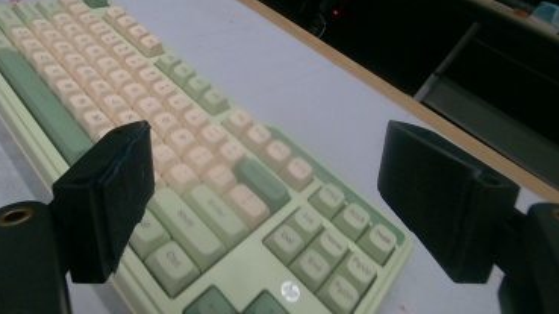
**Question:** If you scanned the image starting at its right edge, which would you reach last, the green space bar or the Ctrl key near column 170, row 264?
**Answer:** the green space bar

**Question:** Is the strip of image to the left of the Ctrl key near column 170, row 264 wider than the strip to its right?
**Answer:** no

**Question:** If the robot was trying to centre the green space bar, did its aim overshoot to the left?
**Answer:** no

